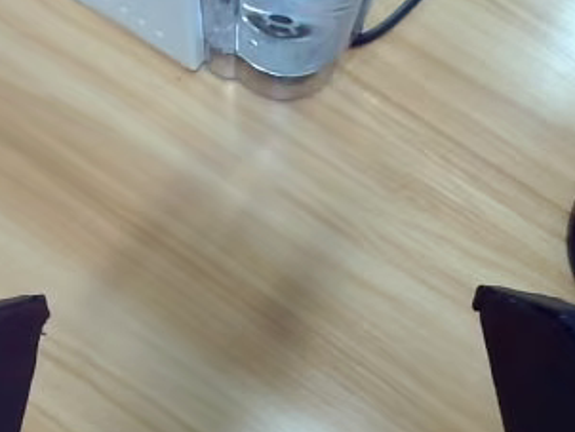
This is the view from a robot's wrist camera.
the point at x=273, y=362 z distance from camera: 30.1 centimeters
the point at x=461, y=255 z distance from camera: 33.1 centimeters
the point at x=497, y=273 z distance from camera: 33.0 centimeters
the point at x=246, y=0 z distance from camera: 28.4 centimeters
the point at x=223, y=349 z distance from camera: 30.1 centimeters
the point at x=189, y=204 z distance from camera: 32.5 centimeters
